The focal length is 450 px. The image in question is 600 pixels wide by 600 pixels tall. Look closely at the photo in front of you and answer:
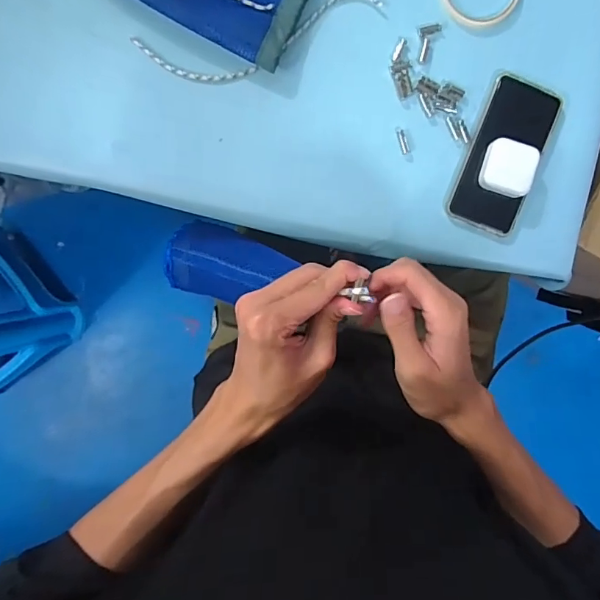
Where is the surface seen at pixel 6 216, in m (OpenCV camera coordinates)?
(-0.741, -0.220, 1.275)

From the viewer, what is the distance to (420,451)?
36.9 centimetres

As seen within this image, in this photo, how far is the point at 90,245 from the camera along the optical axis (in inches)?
51.34

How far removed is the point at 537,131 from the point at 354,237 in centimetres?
23.1

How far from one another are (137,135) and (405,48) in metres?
0.300

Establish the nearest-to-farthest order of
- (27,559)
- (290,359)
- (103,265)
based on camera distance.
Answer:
(290,359)
(27,559)
(103,265)

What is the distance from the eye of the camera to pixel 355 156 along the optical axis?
0.482 metres

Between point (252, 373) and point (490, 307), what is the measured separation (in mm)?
395

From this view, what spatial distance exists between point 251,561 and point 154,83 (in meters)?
0.449

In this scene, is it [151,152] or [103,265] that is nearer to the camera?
[151,152]

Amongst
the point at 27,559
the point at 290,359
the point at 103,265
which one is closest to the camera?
the point at 290,359

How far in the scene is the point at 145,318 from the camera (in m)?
1.365

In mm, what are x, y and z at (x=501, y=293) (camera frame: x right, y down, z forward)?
(283, -9, 597)

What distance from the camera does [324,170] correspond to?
493 mm

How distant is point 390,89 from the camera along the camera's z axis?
0.469 m

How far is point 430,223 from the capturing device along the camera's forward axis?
482 mm

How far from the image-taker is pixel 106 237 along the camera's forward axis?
1.306 m

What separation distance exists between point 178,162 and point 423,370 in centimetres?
34.6

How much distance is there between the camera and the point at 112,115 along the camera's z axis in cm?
49.6

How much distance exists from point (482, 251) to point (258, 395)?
0.303m

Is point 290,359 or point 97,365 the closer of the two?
point 290,359

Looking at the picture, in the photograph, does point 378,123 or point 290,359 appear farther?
point 378,123

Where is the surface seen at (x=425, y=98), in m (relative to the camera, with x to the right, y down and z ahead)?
(0.138, -0.221, 0.468)
